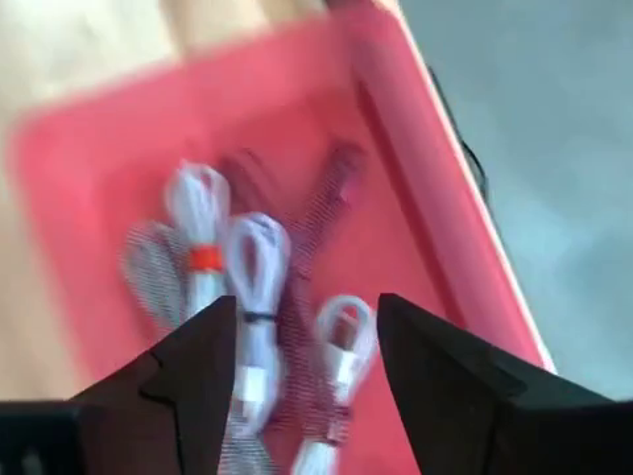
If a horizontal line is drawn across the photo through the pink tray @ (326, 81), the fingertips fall below it.
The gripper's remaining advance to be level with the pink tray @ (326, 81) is 17.5 cm.
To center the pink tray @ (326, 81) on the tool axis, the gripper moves 2.3 cm to the right and 5.4 cm up.
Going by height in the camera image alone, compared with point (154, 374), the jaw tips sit higher.
